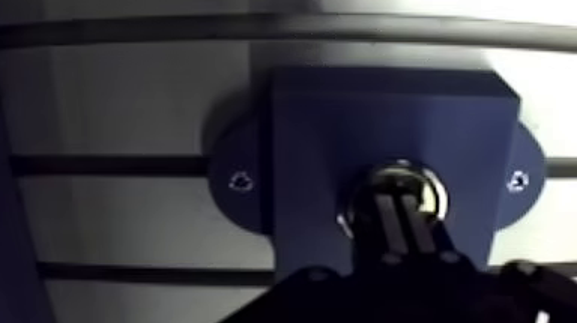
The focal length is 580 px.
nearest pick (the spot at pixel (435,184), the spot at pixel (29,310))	the spot at pixel (435,184)
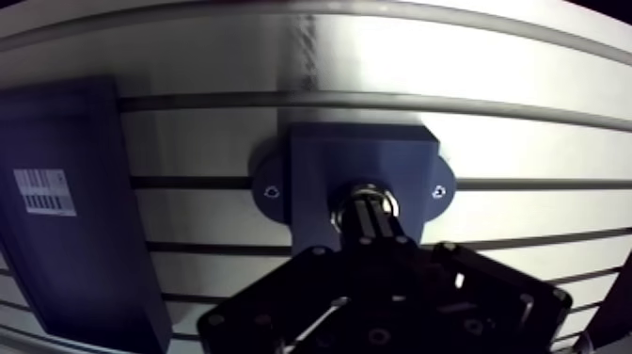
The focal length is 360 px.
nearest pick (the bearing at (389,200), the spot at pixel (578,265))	the bearing at (389,200)
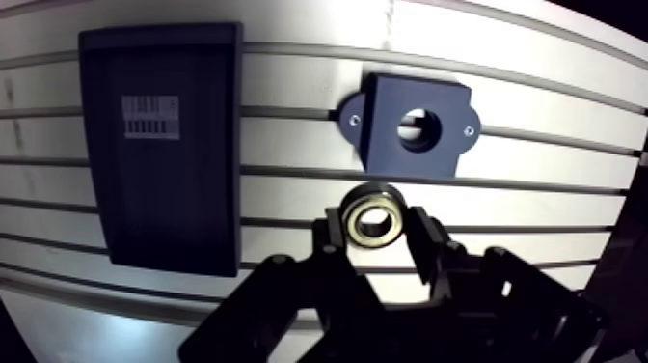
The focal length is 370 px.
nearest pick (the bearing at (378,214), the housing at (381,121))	the bearing
